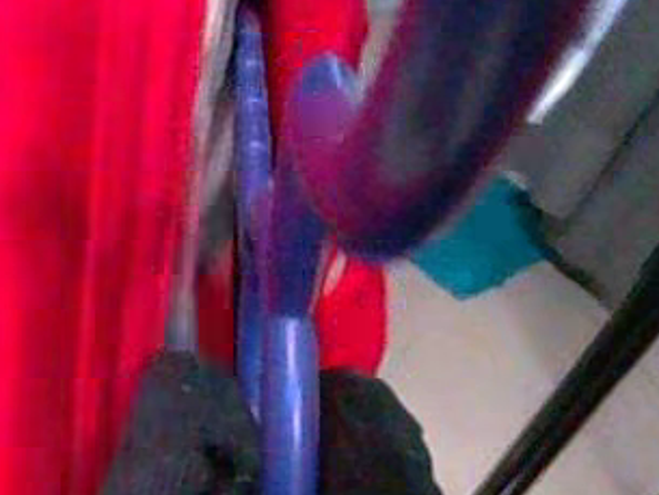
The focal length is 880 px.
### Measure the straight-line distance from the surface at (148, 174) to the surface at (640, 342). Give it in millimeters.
368 mm

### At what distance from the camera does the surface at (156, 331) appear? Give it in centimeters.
11.2 cm

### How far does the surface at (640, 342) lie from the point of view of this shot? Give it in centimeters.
43.3 cm

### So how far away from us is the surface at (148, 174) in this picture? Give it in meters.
0.110 m

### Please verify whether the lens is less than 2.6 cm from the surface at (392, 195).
no

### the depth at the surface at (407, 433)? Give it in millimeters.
76 mm

